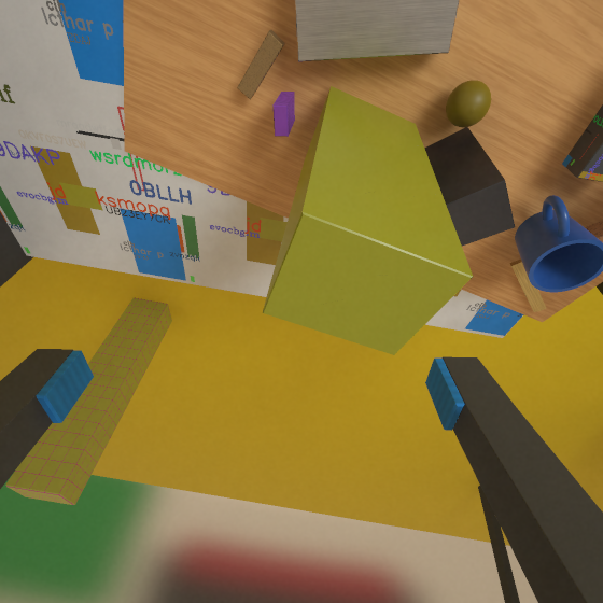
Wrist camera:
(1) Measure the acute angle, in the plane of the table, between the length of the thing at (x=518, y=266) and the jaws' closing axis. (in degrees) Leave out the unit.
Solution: 49
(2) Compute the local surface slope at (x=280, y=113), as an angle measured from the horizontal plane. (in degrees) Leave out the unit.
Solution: 1
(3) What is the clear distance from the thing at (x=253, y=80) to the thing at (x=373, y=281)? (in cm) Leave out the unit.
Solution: 6
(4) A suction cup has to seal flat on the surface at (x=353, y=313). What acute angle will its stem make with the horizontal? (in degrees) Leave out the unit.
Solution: 90
